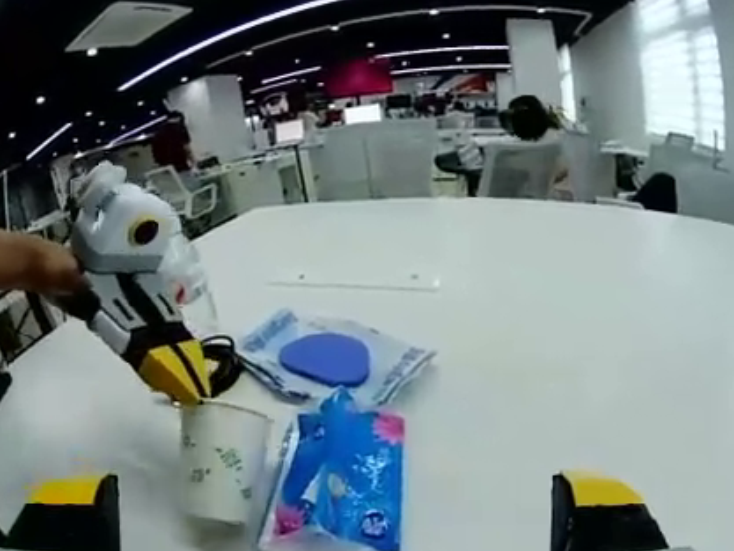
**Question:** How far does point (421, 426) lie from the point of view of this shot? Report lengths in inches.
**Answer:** approx. 12.4 in

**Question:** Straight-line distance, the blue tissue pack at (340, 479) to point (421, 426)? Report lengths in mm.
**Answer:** approx. 105 mm

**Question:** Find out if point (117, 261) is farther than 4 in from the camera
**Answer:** yes

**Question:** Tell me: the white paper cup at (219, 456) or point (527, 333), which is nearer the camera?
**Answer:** the white paper cup at (219, 456)

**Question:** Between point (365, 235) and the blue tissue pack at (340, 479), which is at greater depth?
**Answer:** point (365, 235)

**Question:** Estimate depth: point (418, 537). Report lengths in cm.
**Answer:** approx. 21.2 cm

